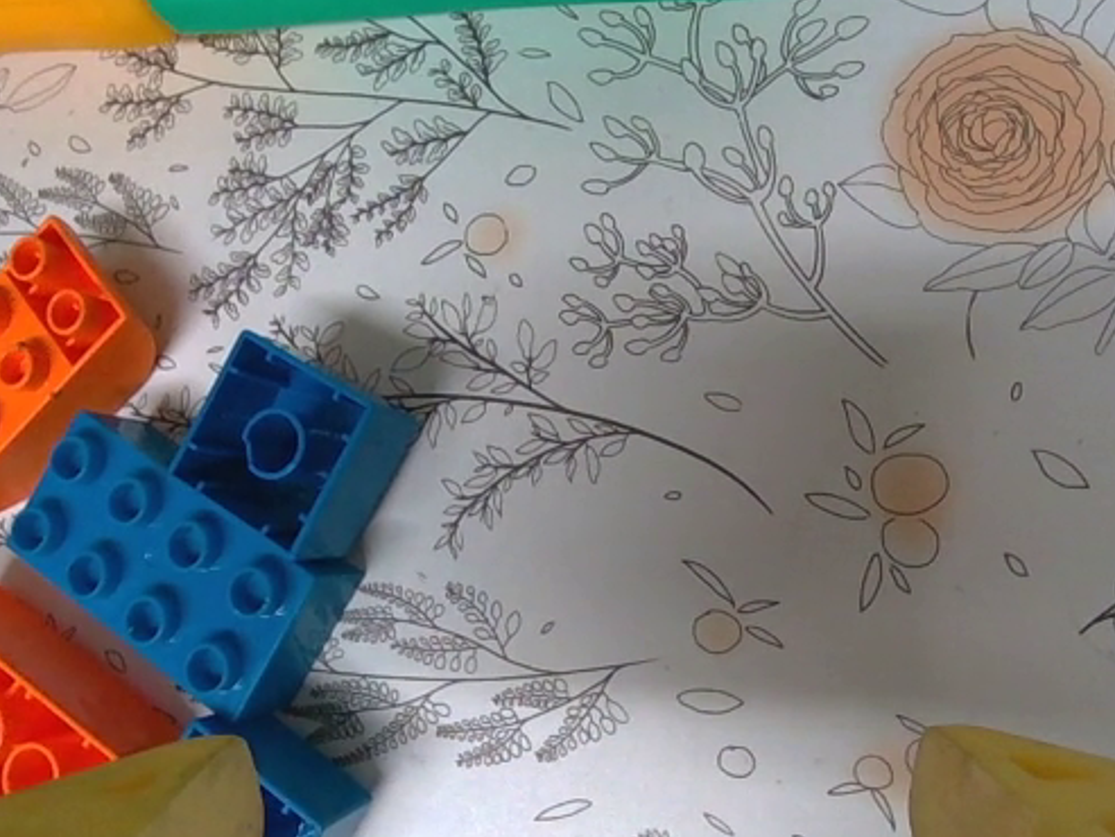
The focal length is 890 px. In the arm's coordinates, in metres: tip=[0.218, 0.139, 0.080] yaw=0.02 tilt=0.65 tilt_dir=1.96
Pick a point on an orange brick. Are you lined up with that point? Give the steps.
Orange brick: at (3, 369)
Where the gripper would land, going straight down: (682, 690)
Gap right in the picture ≈ -0.132 m
Gap up in the picture ≈ 0.064 m
Picture right, in the arm's axes = (cos(yaw), sin(yaw)) = (cos(0.02), sin(0.02)) = (1.000, 0.020)
Picture up, in the arm's axes = (-sin(yaw), cos(yaw)) = (-0.020, 1.000)
Move = gap right × picture right + gap up × picture up = -0.132 × (1.000, 0.020) + 0.064 × (-0.020, 1.000) = (-0.133, 0.061) m
Goal = tip + move = (0.218, 0.139) + (-0.133, 0.061) = (0.085, 0.200) m
Distance to move = √((-0.133)² + 0.061²) = 0.146 m
Lined up (within 0.02 m)? 0.146 ≥ 0.02, so no
